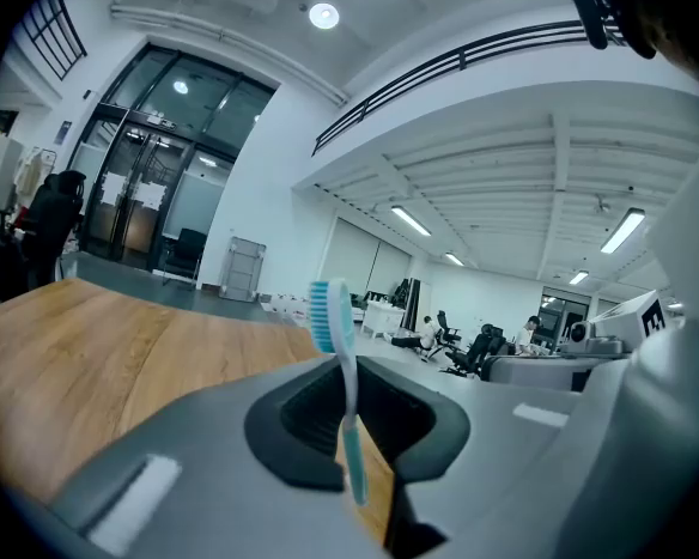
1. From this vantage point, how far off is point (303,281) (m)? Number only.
3.89
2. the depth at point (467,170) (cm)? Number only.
175
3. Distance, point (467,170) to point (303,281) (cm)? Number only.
353
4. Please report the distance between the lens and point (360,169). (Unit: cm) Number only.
251
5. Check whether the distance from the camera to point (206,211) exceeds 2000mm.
Yep.
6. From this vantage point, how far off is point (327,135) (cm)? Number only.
305
